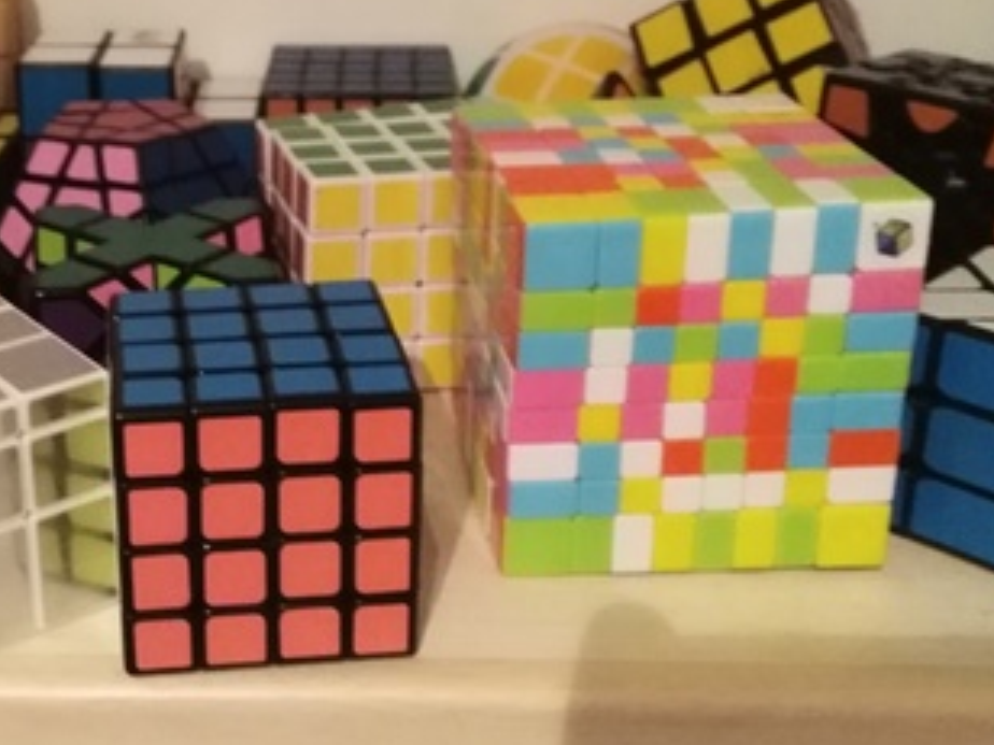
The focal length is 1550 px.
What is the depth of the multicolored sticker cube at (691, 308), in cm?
38.0
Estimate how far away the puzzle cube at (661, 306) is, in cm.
38.0
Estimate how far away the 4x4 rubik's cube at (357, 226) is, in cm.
47.5
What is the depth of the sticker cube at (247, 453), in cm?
34.3
